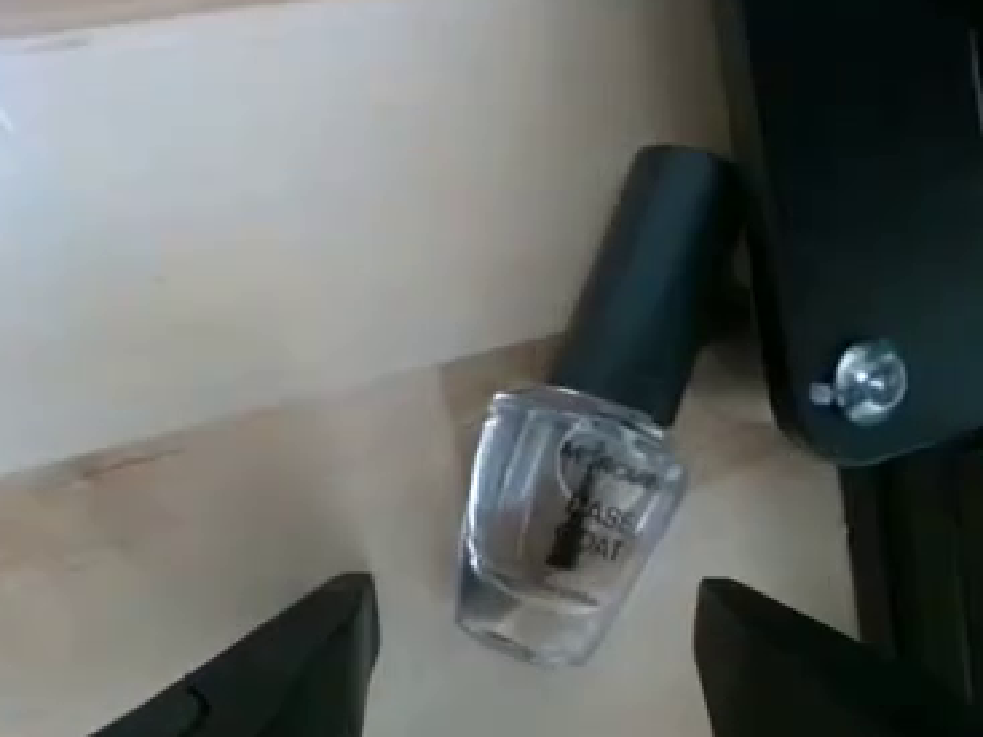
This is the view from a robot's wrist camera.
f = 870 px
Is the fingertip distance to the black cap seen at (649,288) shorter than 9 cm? yes
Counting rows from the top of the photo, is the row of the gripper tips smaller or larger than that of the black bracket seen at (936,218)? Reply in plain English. The row number is larger for the gripper tips.
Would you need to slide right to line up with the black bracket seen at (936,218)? yes
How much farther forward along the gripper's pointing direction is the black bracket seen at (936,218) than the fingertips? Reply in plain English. Looking down the gripper's axis, the fingertips are behind the black bracket seen at (936,218) by 1.1 cm.
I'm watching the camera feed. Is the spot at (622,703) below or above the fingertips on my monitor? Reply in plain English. The spot at (622,703) appears below the fingertips in the picture.
